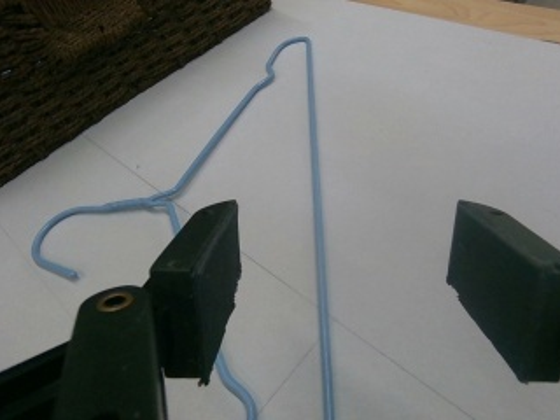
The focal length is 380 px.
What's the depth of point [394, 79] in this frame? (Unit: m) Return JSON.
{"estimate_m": 0.309}
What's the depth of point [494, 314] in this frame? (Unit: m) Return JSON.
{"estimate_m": 0.080}
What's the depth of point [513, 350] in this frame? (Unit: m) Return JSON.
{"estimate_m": 0.074}
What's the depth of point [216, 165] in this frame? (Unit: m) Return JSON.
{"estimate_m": 0.288}
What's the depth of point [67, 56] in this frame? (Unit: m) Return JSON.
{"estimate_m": 0.311}
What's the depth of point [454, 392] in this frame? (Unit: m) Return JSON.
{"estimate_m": 0.162}
